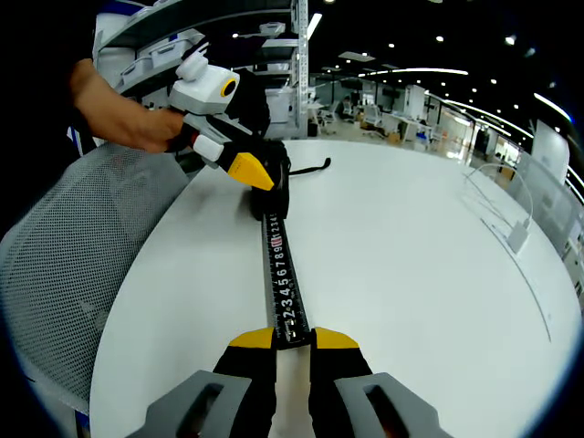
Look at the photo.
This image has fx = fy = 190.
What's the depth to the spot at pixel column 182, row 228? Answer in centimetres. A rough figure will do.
The spot at pixel column 182, row 228 sits about 22cm away.

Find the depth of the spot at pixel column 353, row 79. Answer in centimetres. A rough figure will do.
I'd estimate 391cm.

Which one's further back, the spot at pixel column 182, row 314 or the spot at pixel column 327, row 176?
The spot at pixel column 327, row 176, I'd say.

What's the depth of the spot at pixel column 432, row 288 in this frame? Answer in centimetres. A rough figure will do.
Roughly 15cm from the viewpoint.

